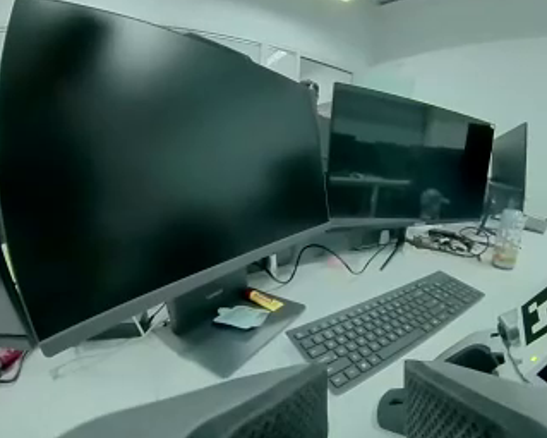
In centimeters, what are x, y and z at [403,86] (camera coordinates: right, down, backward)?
(160.2, -181.6, -293.8)

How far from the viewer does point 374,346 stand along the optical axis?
0.332 meters

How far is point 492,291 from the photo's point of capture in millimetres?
447

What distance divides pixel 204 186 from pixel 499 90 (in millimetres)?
3118

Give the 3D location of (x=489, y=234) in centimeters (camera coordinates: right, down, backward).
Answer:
(91.1, 5.8, -84.5)

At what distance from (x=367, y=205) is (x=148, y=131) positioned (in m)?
0.526

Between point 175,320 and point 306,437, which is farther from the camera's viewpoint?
point 175,320

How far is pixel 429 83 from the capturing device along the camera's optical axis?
8.570 ft

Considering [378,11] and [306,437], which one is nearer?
[306,437]

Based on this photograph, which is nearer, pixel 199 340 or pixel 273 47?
pixel 199 340

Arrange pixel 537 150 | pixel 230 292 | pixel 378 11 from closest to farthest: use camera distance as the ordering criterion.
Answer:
1. pixel 230 292
2. pixel 537 150
3. pixel 378 11

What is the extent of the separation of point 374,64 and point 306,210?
12.682ft

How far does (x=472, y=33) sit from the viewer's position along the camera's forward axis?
2.048m

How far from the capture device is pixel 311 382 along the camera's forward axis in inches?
3.70

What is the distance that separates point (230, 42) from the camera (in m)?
2.731

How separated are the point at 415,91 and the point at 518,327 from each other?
11.572ft

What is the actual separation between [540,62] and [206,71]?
3.161 m

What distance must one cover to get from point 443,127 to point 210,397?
2.671 ft

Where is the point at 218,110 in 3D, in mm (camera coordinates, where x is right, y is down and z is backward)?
(-82, -150, -368)

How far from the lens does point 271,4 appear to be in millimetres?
2756

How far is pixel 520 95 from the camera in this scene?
1.685 metres

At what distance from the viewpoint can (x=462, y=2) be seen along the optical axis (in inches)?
82.52

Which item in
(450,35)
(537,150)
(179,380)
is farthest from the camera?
(450,35)
